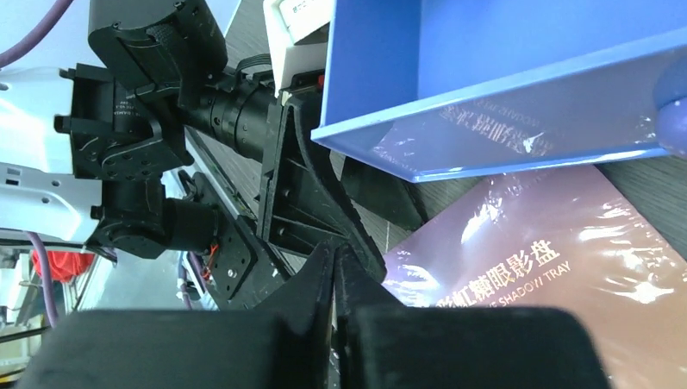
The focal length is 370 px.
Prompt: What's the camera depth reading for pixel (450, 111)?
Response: Approximately 11.7 cm.

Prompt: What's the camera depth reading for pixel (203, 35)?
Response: Approximately 22.8 cm.

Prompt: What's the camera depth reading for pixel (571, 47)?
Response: Approximately 16.0 cm.

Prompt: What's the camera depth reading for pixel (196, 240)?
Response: Approximately 44.1 cm.

